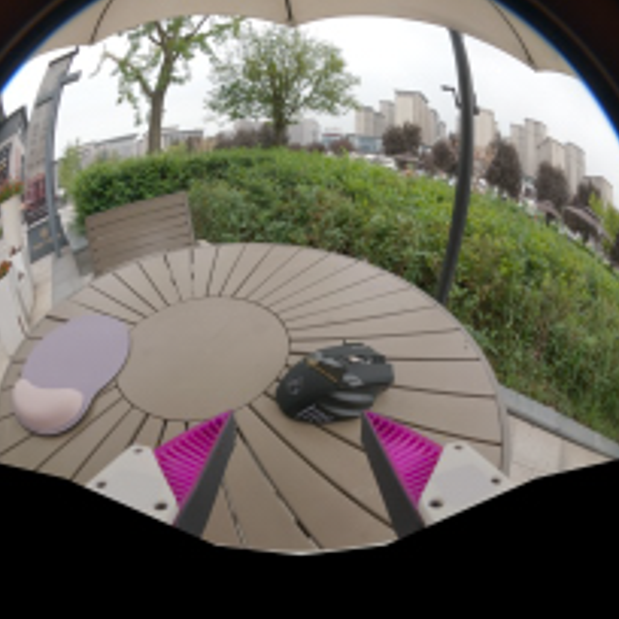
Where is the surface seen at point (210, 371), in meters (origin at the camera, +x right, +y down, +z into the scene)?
(-0.114, 0.072, 0.289)

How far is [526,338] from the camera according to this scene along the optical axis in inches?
48.09

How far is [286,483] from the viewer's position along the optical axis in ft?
0.613

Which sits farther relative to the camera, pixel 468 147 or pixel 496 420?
pixel 468 147

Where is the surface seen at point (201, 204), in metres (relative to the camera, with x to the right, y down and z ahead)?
(-1.147, -1.133, 2.534)

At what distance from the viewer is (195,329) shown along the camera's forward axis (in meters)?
0.354

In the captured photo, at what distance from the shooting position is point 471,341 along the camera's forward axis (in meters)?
0.360

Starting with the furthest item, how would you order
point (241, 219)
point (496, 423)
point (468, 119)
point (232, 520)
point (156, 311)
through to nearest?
point (241, 219) > point (468, 119) > point (156, 311) > point (496, 423) > point (232, 520)

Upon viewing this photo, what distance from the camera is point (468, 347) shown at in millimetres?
347

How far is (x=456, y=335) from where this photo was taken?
374 millimetres

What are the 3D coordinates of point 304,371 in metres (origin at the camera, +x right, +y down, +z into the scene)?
(-0.004, 0.061, 0.258)

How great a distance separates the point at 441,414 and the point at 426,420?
0.074ft

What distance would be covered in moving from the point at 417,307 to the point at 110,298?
0.573 meters

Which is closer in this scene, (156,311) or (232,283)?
(156,311)

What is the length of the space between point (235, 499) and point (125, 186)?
3.571m

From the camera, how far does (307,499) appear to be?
17.6 centimetres

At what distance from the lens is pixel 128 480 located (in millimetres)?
65

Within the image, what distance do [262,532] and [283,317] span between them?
0.294 m

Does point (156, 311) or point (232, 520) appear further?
point (156, 311)

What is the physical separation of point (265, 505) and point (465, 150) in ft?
3.045

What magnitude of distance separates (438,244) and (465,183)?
32.64 inches

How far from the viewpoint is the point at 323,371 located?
253mm

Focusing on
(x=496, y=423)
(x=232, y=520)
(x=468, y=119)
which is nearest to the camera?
(x=232, y=520)
